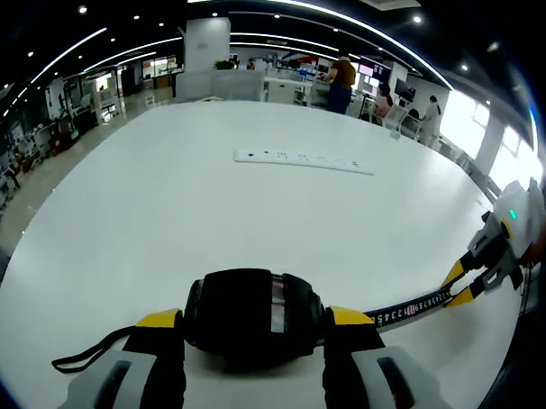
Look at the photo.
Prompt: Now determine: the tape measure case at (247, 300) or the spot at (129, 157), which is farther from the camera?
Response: The spot at (129, 157).

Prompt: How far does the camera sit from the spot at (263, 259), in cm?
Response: 19.2 cm.

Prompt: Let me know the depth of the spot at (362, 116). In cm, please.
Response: 270.9 cm.

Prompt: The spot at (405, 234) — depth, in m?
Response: 0.251 m.

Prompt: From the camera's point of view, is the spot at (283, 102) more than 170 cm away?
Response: Yes.

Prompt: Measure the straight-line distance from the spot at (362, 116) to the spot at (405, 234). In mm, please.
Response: 3168 mm.

